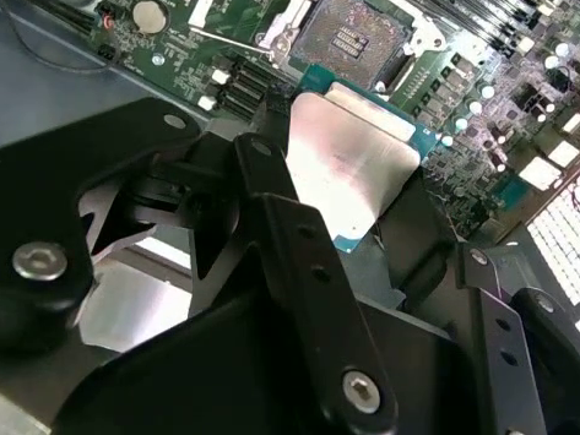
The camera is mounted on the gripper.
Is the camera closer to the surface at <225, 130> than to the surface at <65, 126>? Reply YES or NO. NO.
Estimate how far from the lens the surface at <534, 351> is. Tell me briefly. 10.3 centimetres.
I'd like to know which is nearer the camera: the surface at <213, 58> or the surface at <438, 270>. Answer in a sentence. The surface at <438, 270> is in front.
